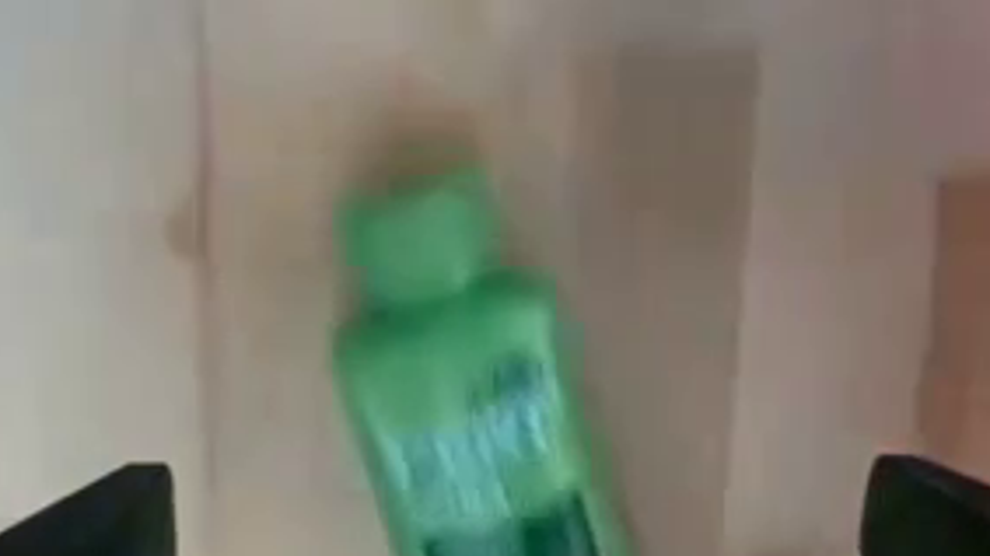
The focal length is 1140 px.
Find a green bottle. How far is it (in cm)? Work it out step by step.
Position in the image: (498, 529)
Opposite edges: (380, 502), (590, 436)
Size in the image = √((590 - 380)² + (502 - 436)²) = 220 px
True size ≈ 3.4 cm
Depth = focal length · true size / size in the image = 1140 · 3.4 / 220 = 17.6 cm
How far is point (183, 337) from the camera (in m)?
0.20
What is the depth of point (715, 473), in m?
0.20
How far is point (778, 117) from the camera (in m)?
0.18
